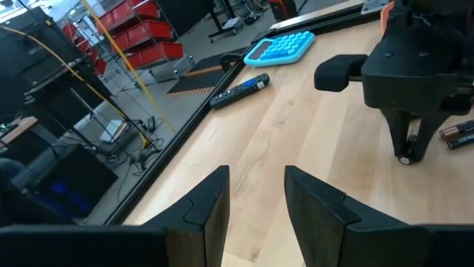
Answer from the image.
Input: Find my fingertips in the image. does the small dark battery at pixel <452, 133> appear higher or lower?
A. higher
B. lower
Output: A
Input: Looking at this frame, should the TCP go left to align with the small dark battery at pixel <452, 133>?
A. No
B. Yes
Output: A
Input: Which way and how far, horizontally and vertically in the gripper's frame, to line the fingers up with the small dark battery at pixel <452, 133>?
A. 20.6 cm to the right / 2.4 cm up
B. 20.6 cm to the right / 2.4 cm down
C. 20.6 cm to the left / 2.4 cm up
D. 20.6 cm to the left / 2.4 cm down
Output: B
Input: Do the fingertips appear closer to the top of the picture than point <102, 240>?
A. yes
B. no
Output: A
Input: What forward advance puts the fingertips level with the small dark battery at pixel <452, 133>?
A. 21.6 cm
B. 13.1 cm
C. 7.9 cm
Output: B
